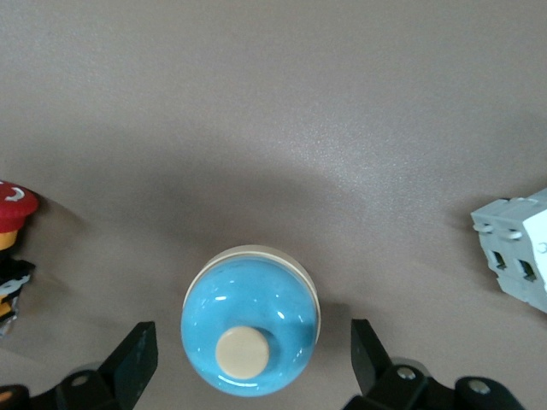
sideways and vertical correction to aim the gripper at the grey terminal block?

right 105mm / up 47mm

How far away does the grey terminal block sit from the point where this was shot?

127mm

distance gripper fingertips→the blue bell?

46mm

